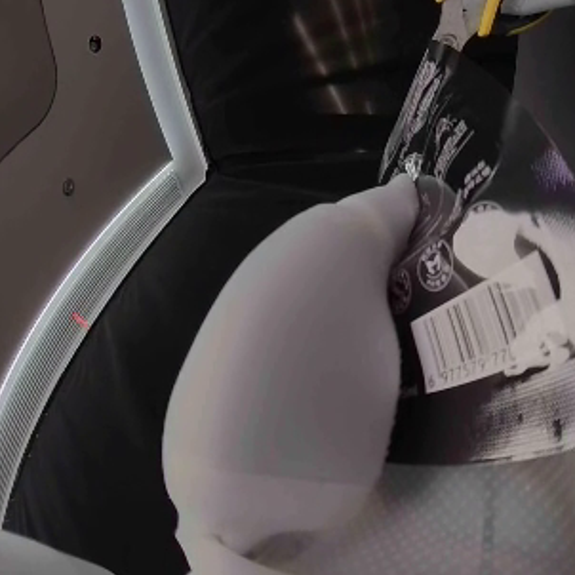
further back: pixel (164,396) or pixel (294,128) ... pixel (294,128)
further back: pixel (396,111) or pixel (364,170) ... pixel (364,170)
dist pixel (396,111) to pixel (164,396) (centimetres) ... 116.4
